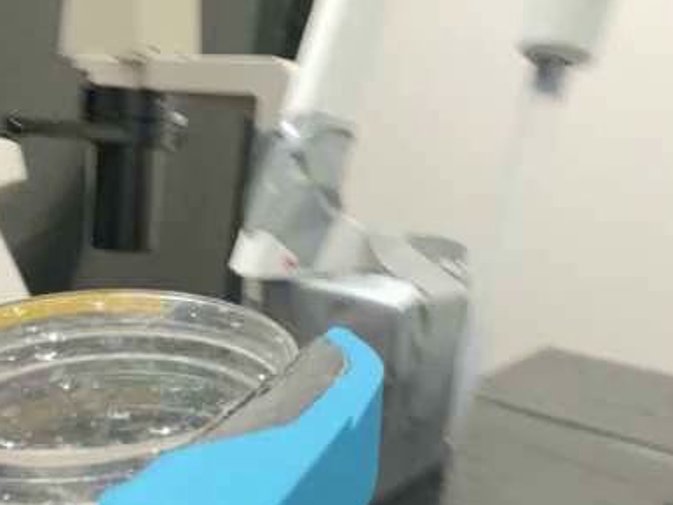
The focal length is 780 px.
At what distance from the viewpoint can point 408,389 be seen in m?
0.388

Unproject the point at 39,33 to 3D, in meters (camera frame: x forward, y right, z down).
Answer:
(0.872, -0.327, -0.240)

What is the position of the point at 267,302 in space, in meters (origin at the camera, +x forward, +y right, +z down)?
(0.402, -0.035, 0.026)

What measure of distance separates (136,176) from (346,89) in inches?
6.27

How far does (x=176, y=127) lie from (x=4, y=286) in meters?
0.194

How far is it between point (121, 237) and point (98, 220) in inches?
0.71

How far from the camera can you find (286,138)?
1.282 ft

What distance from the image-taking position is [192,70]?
44.7cm

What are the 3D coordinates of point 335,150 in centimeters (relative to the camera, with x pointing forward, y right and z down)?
(40.8, 0.0, -5.3)

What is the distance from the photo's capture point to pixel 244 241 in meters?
0.391

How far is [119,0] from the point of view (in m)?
0.459

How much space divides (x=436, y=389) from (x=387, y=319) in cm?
7.2

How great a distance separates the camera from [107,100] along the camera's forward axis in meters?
0.479

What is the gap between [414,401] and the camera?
0.398 metres

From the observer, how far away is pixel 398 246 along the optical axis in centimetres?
44.8

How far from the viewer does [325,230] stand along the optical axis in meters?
0.413
